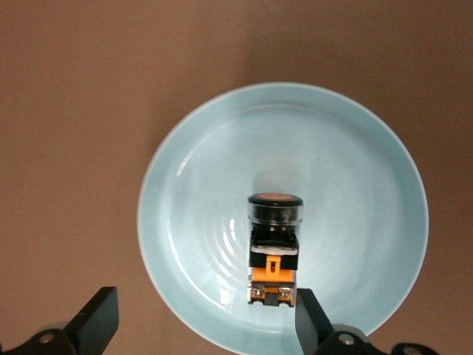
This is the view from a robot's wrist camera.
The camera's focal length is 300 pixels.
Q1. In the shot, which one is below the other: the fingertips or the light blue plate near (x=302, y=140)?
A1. In the shot, the fingertips are below the light blue plate near (x=302, y=140).

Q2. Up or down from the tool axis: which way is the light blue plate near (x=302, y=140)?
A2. In the gripper frame, the vertical direction toward the light blue plate near (x=302, y=140) is up.

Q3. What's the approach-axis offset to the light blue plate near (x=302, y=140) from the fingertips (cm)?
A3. Approximately 4.0 centimetres.

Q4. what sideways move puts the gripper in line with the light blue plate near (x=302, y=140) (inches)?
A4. For the light blue plate near (x=302, y=140): 2.4 inches right.

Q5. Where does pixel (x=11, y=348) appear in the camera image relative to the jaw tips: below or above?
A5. Pixel (x=11, y=348) appears below the jaw tips in the camera image.

